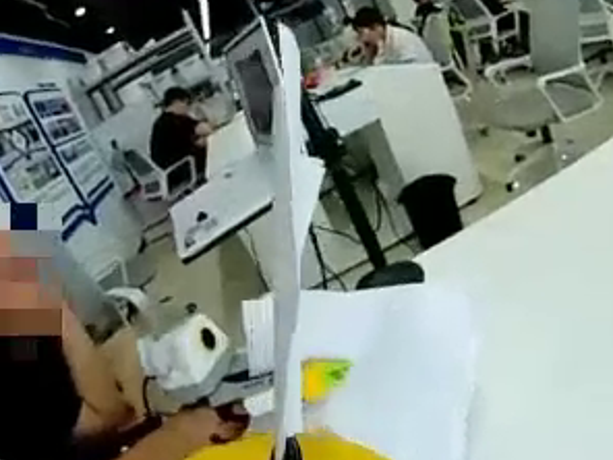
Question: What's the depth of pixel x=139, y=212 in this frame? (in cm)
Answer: 423.3 cm

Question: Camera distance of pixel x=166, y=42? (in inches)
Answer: 171.7 in

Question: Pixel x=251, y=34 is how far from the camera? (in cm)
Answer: 66.1 cm

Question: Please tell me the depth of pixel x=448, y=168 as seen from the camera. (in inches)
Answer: 82.5 in

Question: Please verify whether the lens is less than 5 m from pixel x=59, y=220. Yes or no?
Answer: yes

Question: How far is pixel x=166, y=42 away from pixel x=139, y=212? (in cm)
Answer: 192.6 cm

